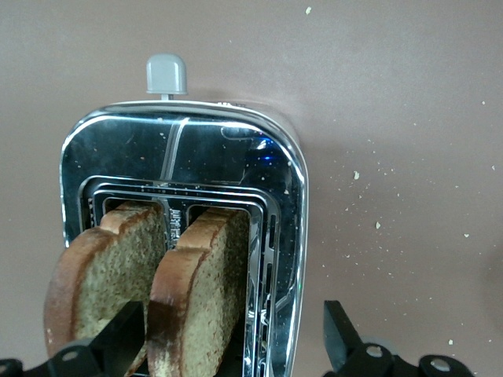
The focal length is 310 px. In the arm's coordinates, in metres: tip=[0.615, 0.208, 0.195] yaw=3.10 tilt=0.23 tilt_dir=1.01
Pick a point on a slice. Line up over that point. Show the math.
Slice: pixel (196, 306)
Where the gripper would land: (242, 281)
Error right in the picture ≈ -0.018 m
Error up in the picture ≈ 0.004 m
Picture right, in the arm's axes = (cos(yaw), sin(yaw)) = (cos(3.10), sin(3.10)) = (-0.999, 0.042)
Picture up, in the arm's axes = (-sin(yaw), cos(yaw)) = (-0.042, -0.999)
Move = error right * picture right + error up * picture up = -0.018 * (-0.999, 0.042) + 0.004 * (-0.042, -0.999) = (0.018, -0.005) m
New position = tip + move = (0.615, 0.208) + (0.018, -0.005) = (0.633, 0.203) m
Length of the move = sqrt(0.018^2 + (-0.005)^2) = 0.019 m
Lined up before moving (within 0.02 m)? 0.019 < 0.02, so yes
